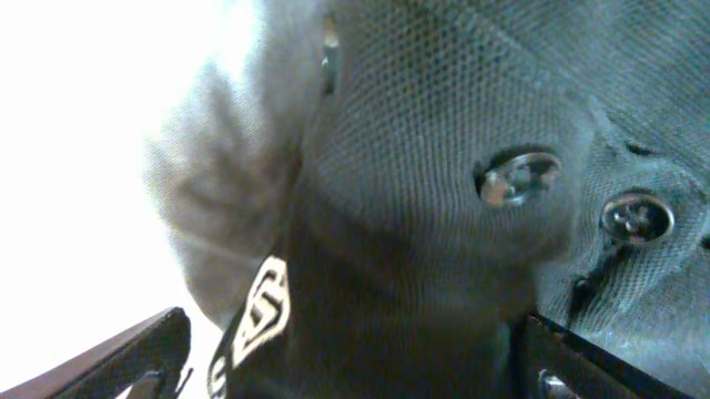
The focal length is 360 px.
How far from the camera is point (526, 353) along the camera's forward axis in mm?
90

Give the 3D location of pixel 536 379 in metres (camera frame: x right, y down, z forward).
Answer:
(0.043, 0.043, 0.086)

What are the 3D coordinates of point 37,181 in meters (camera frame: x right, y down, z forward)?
(-0.120, -0.007, 0.134)

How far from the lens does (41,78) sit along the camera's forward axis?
123 millimetres

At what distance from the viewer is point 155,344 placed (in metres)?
0.080

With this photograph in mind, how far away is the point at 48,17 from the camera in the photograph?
118 mm

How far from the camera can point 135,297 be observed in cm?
15.5

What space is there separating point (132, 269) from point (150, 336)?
92 millimetres

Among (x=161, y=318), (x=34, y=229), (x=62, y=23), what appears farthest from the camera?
(x=34, y=229)

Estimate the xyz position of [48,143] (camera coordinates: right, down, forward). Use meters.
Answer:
(-0.113, -0.021, 0.130)

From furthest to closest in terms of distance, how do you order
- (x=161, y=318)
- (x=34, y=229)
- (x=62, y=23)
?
(x=34, y=229) → (x=62, y=23) → (x=161, y=318)

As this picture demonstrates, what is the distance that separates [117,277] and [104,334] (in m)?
0.029

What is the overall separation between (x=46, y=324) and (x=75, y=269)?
0.033 meters

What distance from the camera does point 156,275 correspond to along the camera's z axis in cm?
15.2

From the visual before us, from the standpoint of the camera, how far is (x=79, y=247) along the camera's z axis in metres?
0.144

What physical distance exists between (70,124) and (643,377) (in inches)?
6.95

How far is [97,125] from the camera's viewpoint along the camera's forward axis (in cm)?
12.9

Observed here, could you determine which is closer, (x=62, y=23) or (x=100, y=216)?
(x=62, y=23)

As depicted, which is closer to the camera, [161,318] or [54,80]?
[161,318]

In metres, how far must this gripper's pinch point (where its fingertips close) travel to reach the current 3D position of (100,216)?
0.114

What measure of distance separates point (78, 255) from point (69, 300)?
1.00 inches

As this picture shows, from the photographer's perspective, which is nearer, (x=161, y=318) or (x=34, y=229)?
(x=161, y=318)

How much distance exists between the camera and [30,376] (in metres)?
0.159

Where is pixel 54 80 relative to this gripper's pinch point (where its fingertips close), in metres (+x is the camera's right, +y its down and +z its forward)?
(-0.103, -0.075, 0.028)
